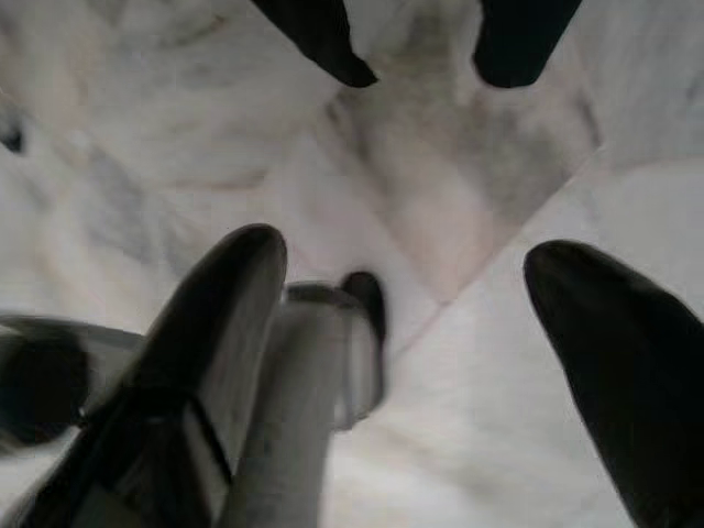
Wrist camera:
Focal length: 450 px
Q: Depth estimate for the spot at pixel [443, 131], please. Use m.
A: 0.584 metres
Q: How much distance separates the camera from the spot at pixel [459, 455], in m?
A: 0.621 metres
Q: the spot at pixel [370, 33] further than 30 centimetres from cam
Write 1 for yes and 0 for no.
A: 1
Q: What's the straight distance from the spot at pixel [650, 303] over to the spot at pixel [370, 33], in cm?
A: 60.4 centimetres
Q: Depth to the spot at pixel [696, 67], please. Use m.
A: 0.531 metres
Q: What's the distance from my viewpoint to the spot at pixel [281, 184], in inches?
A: 24.6 inches
